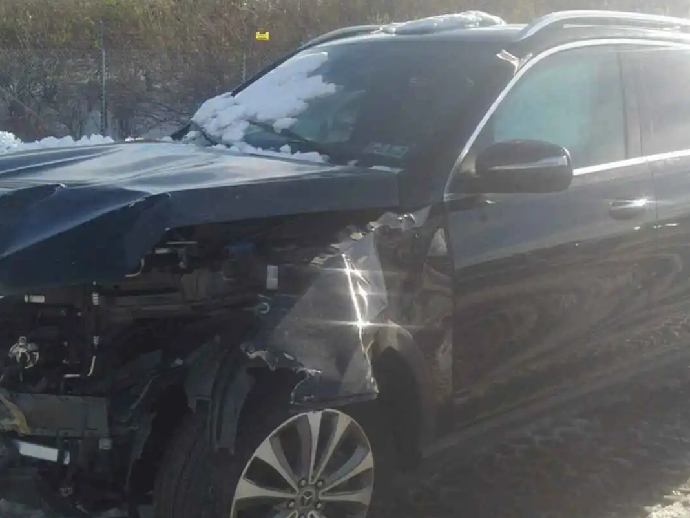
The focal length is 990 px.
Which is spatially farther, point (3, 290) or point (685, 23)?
point (685, 23)

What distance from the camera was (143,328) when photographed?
309cm

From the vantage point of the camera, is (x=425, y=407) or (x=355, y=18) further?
(x=355, y=18)

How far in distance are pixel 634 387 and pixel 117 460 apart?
2540 millimetres

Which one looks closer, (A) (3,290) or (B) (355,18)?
(A) (3,290)

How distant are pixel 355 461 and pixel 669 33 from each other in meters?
2.90

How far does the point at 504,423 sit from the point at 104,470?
1604 mm

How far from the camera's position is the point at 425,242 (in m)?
3.47

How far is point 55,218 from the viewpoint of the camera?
2.94 meters

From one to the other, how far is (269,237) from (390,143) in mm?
816

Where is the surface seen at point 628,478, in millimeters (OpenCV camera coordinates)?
(1286, 997, 4429)

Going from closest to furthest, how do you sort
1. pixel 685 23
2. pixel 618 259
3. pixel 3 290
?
pixel 3 290 < pixel 618 259 < pixel 685 23

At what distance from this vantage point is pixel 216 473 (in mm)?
2966

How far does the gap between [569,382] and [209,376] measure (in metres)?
1.82

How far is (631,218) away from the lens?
4292 mm

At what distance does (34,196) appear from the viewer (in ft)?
10.2

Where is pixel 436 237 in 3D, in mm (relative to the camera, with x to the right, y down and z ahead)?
(325, -77, 3508)

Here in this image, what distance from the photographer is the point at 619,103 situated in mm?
4446

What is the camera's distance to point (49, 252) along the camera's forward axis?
9.16 feet

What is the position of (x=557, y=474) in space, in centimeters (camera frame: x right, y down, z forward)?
(97, 99, 446)

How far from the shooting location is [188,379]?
9.85ft

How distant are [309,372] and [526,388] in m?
1.29

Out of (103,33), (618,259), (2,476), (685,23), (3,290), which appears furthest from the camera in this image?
(103,33)
